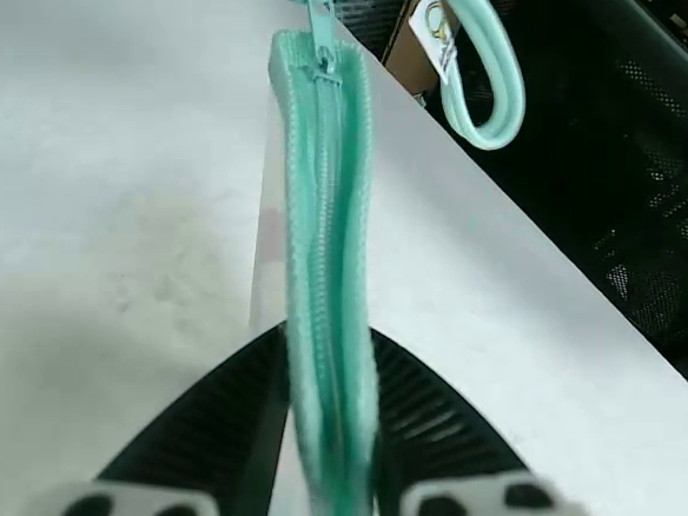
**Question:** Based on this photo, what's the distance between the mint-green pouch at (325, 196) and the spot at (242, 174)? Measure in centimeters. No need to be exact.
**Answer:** Somewhere around 27 cm.

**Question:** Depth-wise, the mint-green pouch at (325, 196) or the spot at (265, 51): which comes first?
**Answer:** That would be the mint-green pouch at (325, 196).

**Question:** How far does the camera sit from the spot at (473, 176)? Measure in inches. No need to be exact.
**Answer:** 19 in.

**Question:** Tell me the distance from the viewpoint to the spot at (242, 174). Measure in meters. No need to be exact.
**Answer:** Estimated at 0.38 m.

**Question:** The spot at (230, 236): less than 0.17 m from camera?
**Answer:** No.

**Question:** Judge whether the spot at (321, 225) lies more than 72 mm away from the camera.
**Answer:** Yes.

